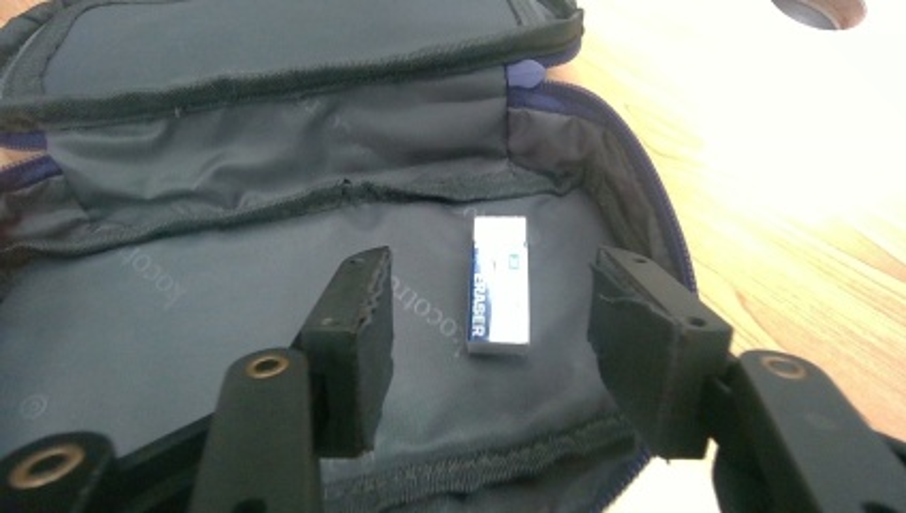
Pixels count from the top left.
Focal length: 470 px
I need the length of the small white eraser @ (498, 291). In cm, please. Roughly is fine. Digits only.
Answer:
4
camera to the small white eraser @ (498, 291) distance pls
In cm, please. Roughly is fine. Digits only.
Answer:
14
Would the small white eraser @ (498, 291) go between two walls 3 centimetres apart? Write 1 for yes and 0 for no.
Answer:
1
